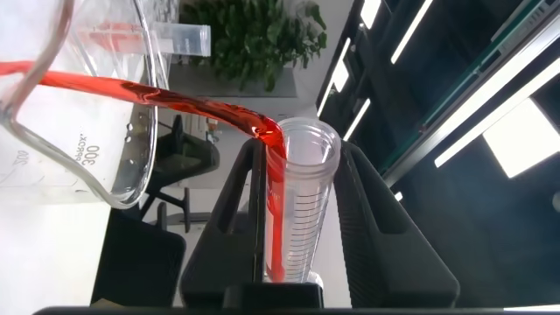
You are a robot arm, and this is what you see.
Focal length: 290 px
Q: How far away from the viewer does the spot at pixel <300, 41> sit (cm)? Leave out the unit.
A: 292.8
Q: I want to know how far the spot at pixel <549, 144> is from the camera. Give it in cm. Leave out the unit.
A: 237.7
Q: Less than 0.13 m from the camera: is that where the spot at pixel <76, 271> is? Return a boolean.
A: false
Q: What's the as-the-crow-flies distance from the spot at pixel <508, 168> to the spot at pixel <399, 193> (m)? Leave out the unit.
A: 1.876
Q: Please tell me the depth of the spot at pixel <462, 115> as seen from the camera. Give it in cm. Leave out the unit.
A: 316.8
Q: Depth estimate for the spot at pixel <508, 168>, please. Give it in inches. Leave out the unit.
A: 107.5
